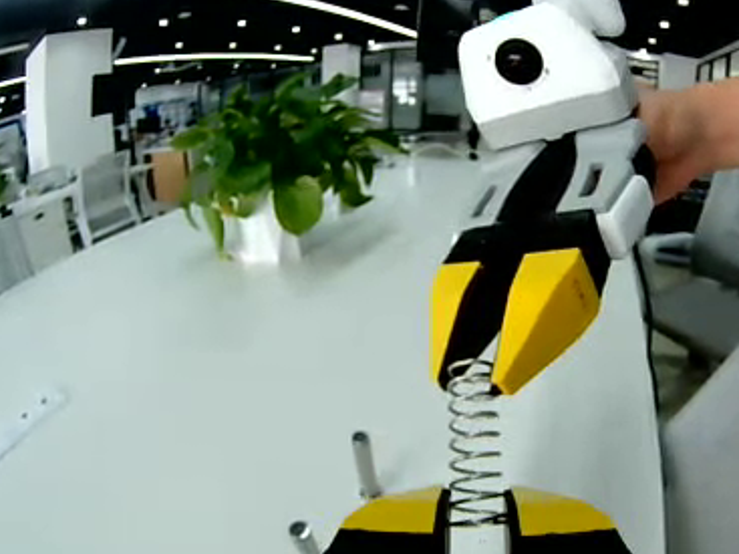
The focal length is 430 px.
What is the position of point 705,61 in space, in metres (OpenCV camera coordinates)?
(4.430, -3.217, 4.033)

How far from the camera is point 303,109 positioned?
0.587 m

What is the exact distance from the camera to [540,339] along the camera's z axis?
4.67 inches

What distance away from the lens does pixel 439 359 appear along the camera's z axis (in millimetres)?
138

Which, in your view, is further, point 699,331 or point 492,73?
point 699,331

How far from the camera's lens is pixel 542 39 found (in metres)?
0.150

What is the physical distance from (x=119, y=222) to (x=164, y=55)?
4446 millimetres

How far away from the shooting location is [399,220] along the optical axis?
2.889 feet

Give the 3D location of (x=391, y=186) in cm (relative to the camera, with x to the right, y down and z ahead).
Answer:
(5.9, -26.4, 122.9)

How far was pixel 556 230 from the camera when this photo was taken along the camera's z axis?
13.7 centimetres

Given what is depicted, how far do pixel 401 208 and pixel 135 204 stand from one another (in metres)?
2.737

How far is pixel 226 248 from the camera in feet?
2.371

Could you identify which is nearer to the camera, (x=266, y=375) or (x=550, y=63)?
(x=550, y=63)

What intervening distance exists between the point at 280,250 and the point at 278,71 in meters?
6.411

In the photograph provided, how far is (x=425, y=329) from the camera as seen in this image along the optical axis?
1.559 feet

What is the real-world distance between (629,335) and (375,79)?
6118 mm

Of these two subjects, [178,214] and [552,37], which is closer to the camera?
[552,37]
